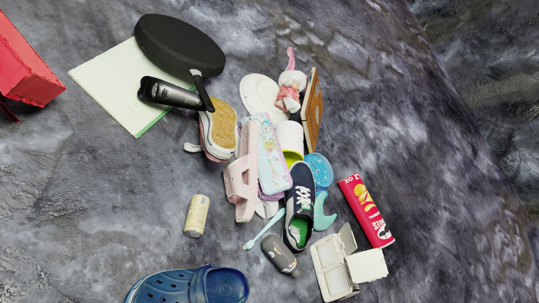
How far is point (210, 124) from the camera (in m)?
0.830
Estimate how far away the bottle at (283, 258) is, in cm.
86.2
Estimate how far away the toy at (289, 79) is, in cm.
110.4
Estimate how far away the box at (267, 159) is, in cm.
93.4
